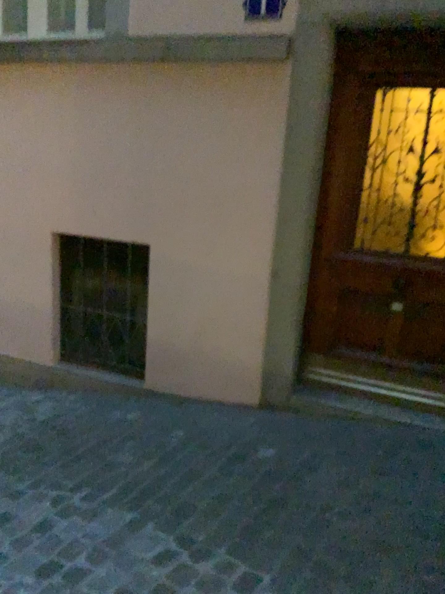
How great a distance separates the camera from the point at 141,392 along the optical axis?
330 cm

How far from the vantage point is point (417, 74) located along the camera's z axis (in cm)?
258

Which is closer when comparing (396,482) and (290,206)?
(396,482)

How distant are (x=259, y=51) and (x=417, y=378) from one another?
2.02 m

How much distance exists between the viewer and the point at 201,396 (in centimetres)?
317

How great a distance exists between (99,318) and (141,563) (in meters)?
2.05

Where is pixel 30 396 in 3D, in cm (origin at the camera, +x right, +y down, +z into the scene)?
(-129, 71, 335)

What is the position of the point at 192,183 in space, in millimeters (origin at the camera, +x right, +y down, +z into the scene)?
(-172, -630, 2934)

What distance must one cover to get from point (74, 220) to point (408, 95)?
7.04 feet

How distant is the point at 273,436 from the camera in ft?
8.62

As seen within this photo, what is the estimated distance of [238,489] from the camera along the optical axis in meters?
2.17

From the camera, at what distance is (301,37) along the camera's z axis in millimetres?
2549

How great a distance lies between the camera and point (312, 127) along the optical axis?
266 centimetres

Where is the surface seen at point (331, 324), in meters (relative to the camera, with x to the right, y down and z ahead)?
(0.66, 0.21, 3.00)

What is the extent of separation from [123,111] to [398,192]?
5.53 ft

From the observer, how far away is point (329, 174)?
2842 mm

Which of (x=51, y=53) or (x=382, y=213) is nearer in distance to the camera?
(x=382, y=213)

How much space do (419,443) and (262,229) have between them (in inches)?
54.6

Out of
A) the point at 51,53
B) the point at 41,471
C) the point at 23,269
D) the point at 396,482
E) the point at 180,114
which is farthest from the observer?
the point at 23,269

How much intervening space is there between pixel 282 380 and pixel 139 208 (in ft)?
4.48

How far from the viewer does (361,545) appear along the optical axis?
5.93ft

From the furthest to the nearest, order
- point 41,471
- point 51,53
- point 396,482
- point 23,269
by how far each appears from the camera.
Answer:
point 23,269 > point 51,53 > point 41,471 > point 396,482

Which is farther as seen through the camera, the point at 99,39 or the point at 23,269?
the point at 23,269
